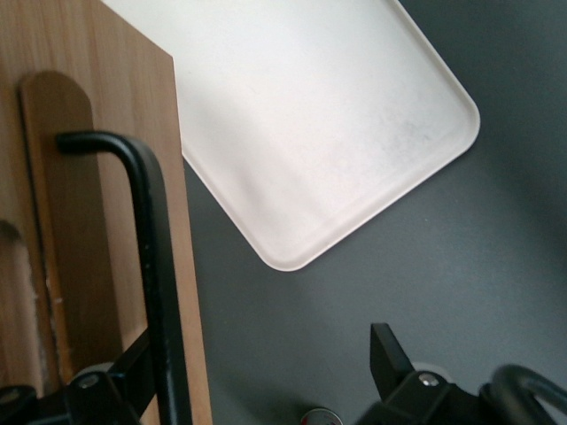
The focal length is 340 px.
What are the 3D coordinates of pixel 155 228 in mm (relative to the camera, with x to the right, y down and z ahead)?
(-43, 5, 112)

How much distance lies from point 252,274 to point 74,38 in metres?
0.299

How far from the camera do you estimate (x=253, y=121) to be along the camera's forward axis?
0.370 metres

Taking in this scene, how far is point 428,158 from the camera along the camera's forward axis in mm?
351

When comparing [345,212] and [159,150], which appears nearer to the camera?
[159,150]

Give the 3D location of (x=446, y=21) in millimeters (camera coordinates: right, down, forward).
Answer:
(155, -188, 332)

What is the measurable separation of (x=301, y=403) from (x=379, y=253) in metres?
0.206

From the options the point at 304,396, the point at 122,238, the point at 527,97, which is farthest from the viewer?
the point at 304,396

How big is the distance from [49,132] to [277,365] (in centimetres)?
36.3

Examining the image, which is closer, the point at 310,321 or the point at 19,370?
the point at 19,370

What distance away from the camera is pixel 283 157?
14.62 inches

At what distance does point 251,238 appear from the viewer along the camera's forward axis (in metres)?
0.388

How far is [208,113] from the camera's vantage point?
1.233 ft

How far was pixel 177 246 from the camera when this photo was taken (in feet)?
0.673

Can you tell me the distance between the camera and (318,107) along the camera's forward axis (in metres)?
0.360

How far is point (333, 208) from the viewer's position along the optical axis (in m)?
0.371

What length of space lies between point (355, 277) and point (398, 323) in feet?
0.231

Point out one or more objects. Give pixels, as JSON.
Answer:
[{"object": "long black wire handle", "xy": [155, 266]}]
